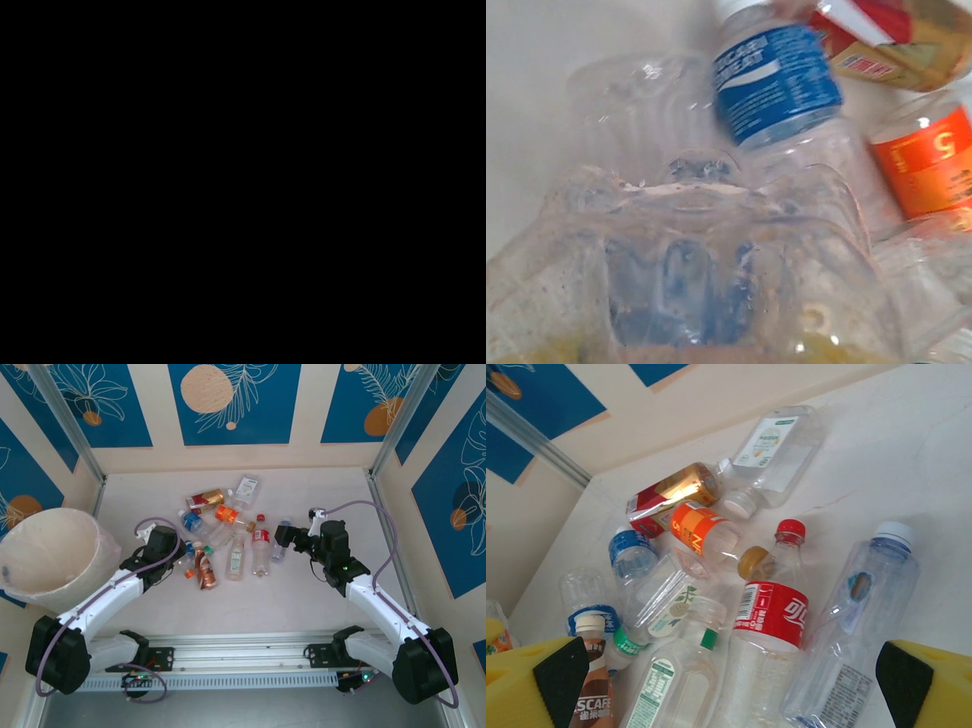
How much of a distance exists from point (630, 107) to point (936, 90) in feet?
0.80

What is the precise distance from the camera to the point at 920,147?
279mm

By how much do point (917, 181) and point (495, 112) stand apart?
24.6 cm

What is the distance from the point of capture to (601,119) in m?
0.23

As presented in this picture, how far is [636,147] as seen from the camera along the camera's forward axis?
23.4 cm

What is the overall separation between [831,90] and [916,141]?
0.08m

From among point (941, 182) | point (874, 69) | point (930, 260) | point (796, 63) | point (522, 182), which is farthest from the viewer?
point (874, 69)

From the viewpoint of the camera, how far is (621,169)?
0.747 ft

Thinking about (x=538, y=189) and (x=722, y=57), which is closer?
(x=538, y=189)

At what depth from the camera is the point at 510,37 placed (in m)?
0.21

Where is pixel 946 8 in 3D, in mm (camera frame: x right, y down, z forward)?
(141, -113, 303)

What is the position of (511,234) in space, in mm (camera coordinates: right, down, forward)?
(-98, 24, 192)

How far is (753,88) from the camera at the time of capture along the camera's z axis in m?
0.22

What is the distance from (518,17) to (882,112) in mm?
258

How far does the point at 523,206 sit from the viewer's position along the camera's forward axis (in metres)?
0.20

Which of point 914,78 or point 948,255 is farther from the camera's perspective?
point 914,78

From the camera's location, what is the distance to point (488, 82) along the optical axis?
8.02 inches

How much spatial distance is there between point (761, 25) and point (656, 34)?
6.5 cm

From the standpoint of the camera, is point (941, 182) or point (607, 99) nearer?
point (607, 99)

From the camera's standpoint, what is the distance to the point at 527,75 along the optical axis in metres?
0.21

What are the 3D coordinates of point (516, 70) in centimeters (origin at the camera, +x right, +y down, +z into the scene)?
(-10.5, -5.6, 21.2)

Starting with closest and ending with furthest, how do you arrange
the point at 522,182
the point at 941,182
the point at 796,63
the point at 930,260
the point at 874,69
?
the point at 522,182 → the point at 796,63 → the point at 930,260 → the point at 941,182 → the point at 874,69

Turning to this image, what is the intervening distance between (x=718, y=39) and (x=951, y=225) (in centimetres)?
18.2
